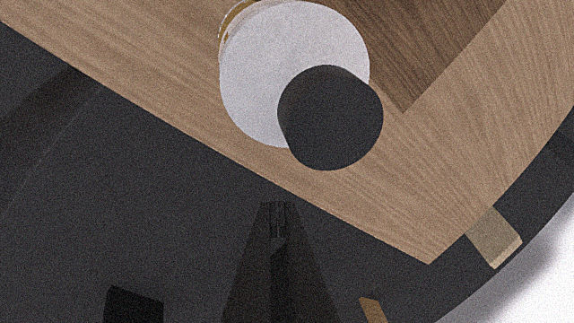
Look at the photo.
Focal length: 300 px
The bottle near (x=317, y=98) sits 0.08 m from the camera.
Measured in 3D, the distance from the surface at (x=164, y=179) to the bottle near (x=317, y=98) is 1.39 m.
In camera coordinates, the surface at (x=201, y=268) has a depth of 1.73 m.
